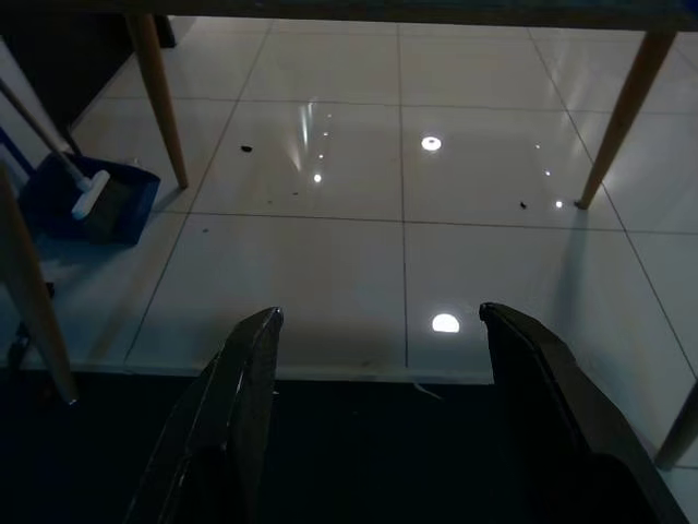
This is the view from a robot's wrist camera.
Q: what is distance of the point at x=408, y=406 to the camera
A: 85.4 cm
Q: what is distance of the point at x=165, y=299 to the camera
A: 102.2 cm
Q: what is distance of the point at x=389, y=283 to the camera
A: 104.2 cm
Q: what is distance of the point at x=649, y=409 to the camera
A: 84.4 cm
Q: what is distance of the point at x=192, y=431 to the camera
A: 6.8 cm
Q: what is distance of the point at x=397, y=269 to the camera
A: 106.8 cm
